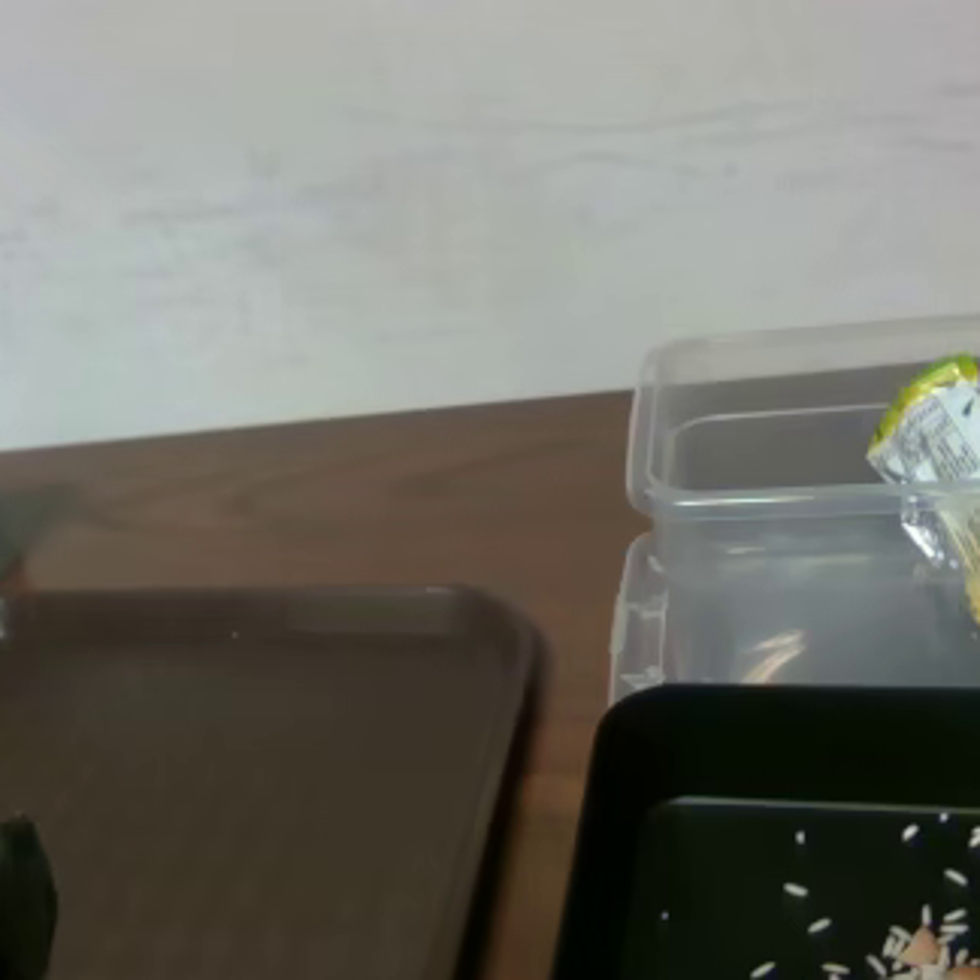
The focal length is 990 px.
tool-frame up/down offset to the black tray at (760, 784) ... Down: 5.1 inches.
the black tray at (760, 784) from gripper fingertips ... 9.3 inches.
